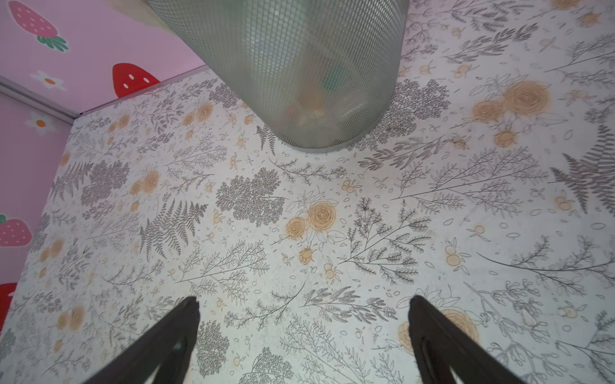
From the viewpoint of this photo, point column 167, row 99 is 50cm away.
The distance between the lens and point column 389, row 238 is 26cm.
The camera's distance to point column 376, row 290 comes out to 25cm.
